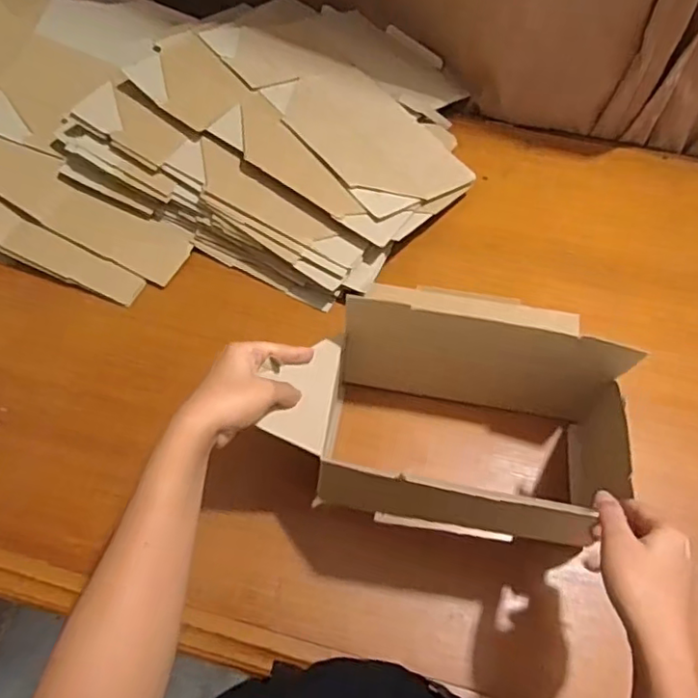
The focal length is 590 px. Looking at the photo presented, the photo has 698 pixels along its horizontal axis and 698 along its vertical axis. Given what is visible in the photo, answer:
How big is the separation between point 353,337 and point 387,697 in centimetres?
35.0

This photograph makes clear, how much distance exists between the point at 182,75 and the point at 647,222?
64.4cm

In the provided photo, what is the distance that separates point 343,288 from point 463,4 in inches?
16.47

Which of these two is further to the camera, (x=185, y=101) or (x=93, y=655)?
(x=185, y=101)

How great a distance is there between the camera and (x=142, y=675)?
1.208ft

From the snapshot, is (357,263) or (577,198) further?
(577,198)

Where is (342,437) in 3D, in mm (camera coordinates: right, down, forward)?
(-7, 97, 657)

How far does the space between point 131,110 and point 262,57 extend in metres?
0.202

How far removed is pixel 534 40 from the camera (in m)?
0.733

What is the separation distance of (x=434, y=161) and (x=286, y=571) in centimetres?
52.3

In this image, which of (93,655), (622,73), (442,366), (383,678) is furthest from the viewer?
(622,73)

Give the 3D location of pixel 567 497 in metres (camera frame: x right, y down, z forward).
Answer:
(0.224, 0.152, 0.607)

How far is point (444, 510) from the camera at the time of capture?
2.001 feet

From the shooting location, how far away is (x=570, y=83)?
77.9 centimetres

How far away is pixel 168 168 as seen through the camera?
2.397ft

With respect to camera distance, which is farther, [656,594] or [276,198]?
[276,198]

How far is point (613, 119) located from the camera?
81.7 cm

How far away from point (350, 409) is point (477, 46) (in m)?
0.519

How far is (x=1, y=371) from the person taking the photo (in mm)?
686

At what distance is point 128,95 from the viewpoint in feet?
2.428

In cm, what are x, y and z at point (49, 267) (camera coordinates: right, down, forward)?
(-37.2, -10.2, 74.2)

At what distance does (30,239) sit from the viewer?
2.467 ft

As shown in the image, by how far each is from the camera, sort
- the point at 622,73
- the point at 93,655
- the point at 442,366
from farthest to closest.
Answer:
the point at 622,73 → the point at 442,366 → the point at 93,655
